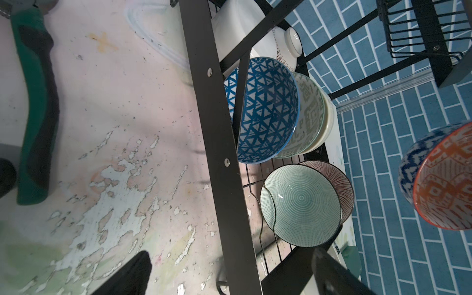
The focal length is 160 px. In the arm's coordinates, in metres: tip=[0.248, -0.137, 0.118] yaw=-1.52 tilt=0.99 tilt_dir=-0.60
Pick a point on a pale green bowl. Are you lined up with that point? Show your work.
Pale green bowl: at (301, 201)
Where the gripper would land, going straight down: (155, 236)
Error right in the picture ≈ 0.204 m
Error up in the picture ≈ 0.033 m
Picture right, in the arm's axes = (cos(yaw), sin(yaw)) = (cos(-1.52), sin(-1.52)) = (0.051, -0.999)
Picture up, in the arm's axes = (-sin(yaw), cos(yaw)) = (0.999, 0.051)
Move = error right * picture right + error up * picture up = 0.204 * (0.051, -0.999) + 0.033 * (0.999, 0.051) = (0.043, -0.202) m
New position = tip + move = (0.248, -0.137) + (0.043, -0.202) = (0.291, -0.339) m
Length of the move = sqrt(0.043^2 + (-0.202)^2) = 0.207 m
Lined up (within 0.02 m)? 0.207 >= 0.02, so no
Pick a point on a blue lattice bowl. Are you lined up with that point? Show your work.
Blue lattice bowl: at (265, 109)
Where the gripper would land, going straight down: (155, 236)
Error right in the picture ≈ 0.098 m
Error up in the picture ≈ 0.142 m
Picture right, in the arm's axes = (cos(yaw), sin(yaw)) = (cos(-1.52), sin(-1.52)) = (0.051, -0.999)
Picture up, in the arm's axes = (-sin(yaw), cos(yaw)) = (0.999, 0.051)
Move = error right * picture right + error up * picture up = 0.098 * (0.051, -0.999) + 0.142 * (0.999, 0.051) = (0.147, -0.091) m
New position = tip + move = (0.248, -0.137) + (0.147, -0.091) = (0.395, -0.228) m
Length of the move = sqrt(0.147^2 + (-0.091)^2) = 0.173 m
Lined up (within 0.02 m)? 0.173 >= 0.02, so no
